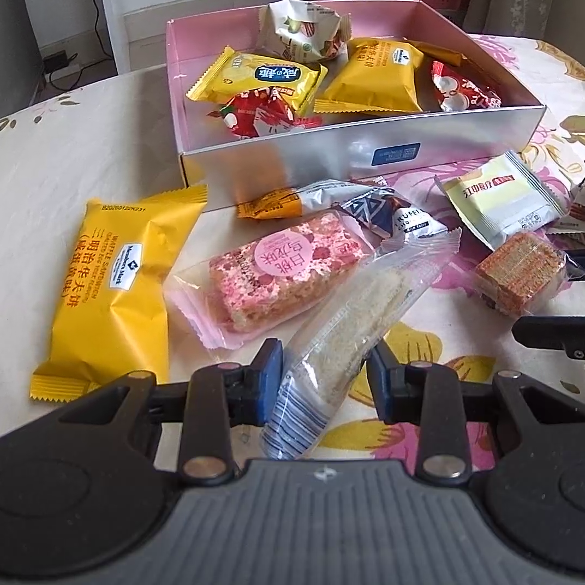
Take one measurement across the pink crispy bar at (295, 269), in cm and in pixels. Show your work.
Real span ≈ 7.5 cm
Opposite edges: (218, 302), (363, 242)
Span in the image = √((363 - 218)² + (302 - 242)²) = 157 px
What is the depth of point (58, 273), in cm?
19.6
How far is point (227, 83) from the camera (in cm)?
27.2
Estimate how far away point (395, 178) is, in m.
0.26
